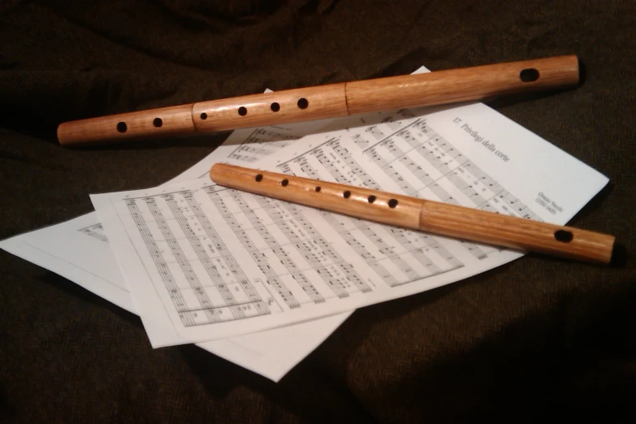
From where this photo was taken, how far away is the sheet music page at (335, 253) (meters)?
It's about 0.397m away.
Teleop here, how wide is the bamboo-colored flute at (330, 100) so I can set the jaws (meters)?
My estimate is 0.022m.
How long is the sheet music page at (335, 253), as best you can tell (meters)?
Around 0.289m long.
